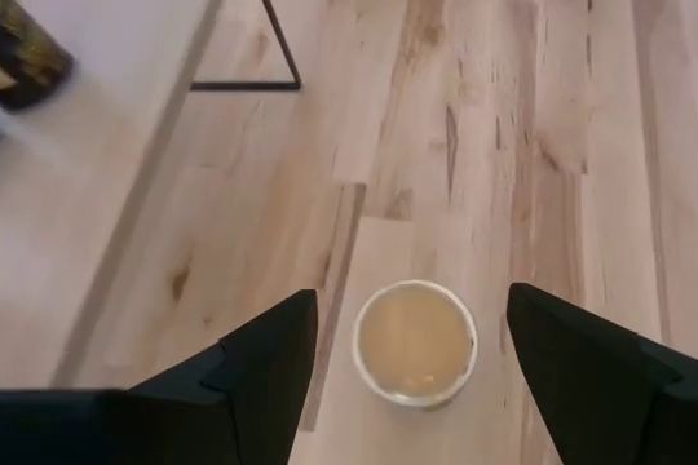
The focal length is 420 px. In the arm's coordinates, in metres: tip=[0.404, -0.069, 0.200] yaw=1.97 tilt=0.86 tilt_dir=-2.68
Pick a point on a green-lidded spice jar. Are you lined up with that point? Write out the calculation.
Green-lidded spice jar: at (13, 60)
Spot straight below the gripper: (412, 375)
Error right in the picture ~ -0.194 m
Error up in the picture ~ 0.144 m
Picture right, in the arm's axes = (cos(yaw), sin(yaw)) = (cos(1.97), sin(1.97)) = (-0.389, 0.921)
Picture up, in the arm's axes = (-sin(yaw), cos(yaw)) = (-0.921, -0.389)
Move = error right * picture right + error up * picture up = -0.194 * (-0.389, 0.921) + 0.144 * (-0.921, -0.389) = (-0.057, -0.235) m
Goal = tip + move = (0.404, -0.069) + (-0.057, -0.235) = (0.347, -0.304) m
Length of the move = sqrt((-0.057)**2 + (-0.235)**2) = 0.242 m
Lined up (within 0.02 m)? 0.242 >= 0.02, so no
